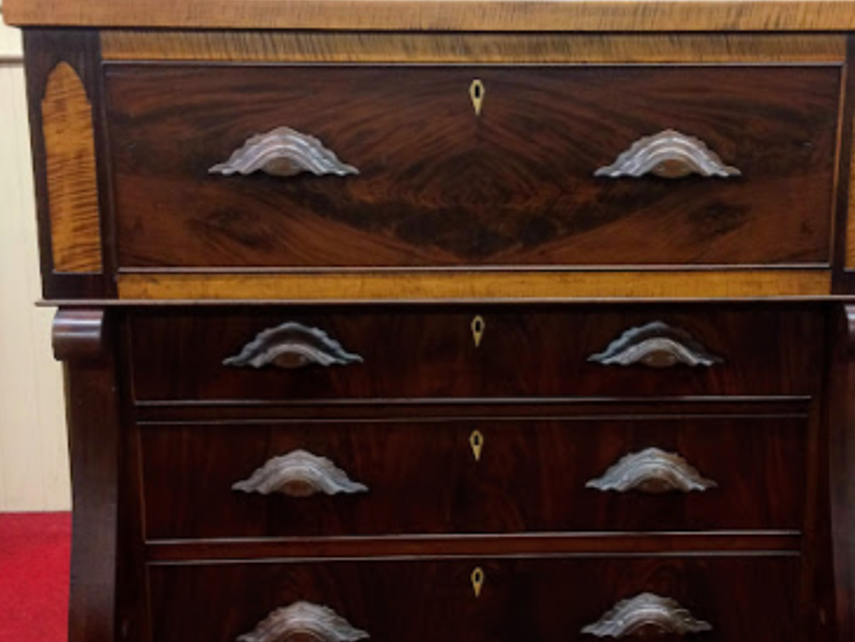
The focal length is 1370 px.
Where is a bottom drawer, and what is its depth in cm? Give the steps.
Position in the image: (474, 629)
Opposite edges: (155, 633), (792, 624)
Size in pixels = √((792 - 155)² + (633 - 624)²) = 637 px
Physical size ≈ 86.3 cm
Distance = focal length × physical size / size in pixels = 1370 × 86.3 / 637 = 185.6 cm
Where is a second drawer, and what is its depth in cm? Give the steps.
Position in the image: (474, 474)
Opposite edges: (146, 483), (802, 469)
Size in pixels = √((802 - 146)² + (483 - 469)²) = 656 px
Physical size ≈ 87.1 cm
Distance = focal length × physical size / size in pixels = 1370 × 87.1 / 656 = 181.9 cm
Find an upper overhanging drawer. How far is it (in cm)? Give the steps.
Position in the image: (472, 169)
Opposite edges: (113, 169), (830, 162)
Size in pixels = √((830 - 113)² + (169 - 162)²) = 717 px
Physical size ≈ 90.2 cm
Distance = focal length × physical size / size in pixels = 1370 × 90.2 / 717 = 172.3 cm
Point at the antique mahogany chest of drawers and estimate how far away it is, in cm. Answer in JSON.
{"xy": [472, 371], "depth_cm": 178.8}
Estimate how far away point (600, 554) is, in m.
1.85
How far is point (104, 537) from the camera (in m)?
1.76
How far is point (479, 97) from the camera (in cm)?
171.2
